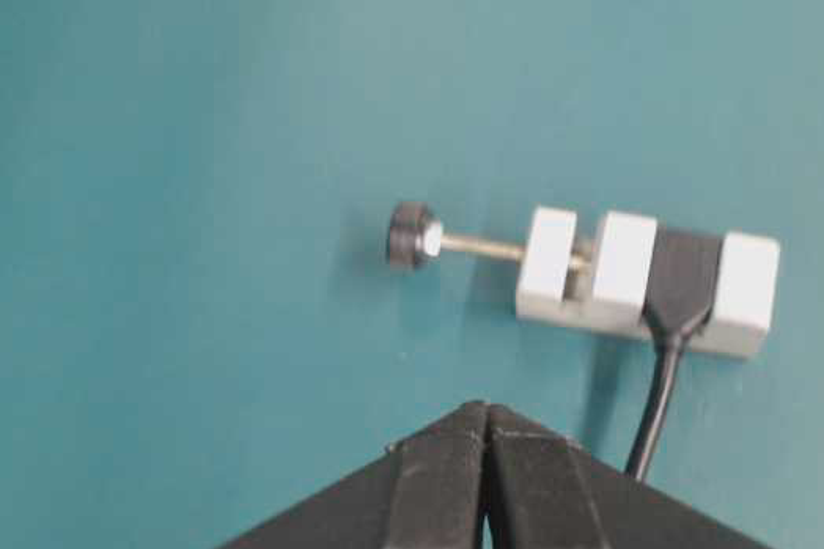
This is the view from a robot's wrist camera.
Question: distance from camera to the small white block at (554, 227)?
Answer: 26.7 cm

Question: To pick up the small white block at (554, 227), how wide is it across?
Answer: 1.2 cm

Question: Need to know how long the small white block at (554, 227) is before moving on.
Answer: 2.9 cm

